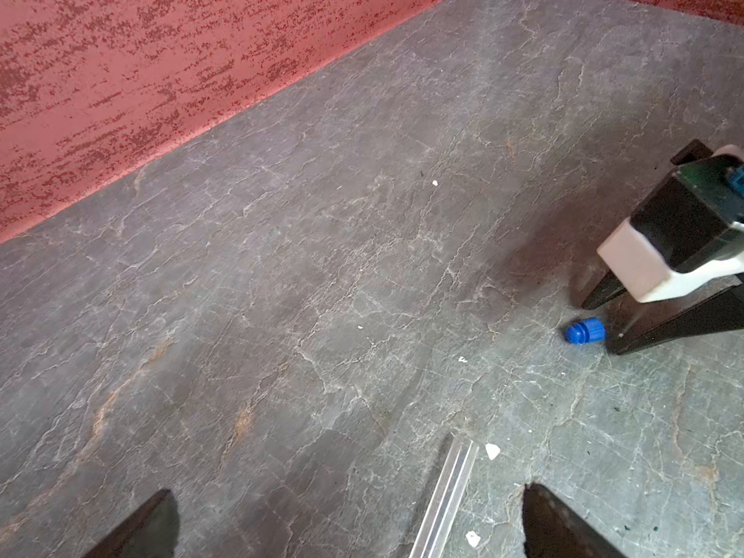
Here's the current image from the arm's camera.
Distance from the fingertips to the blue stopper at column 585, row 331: 9 in.
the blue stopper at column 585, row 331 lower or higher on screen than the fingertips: Higher.
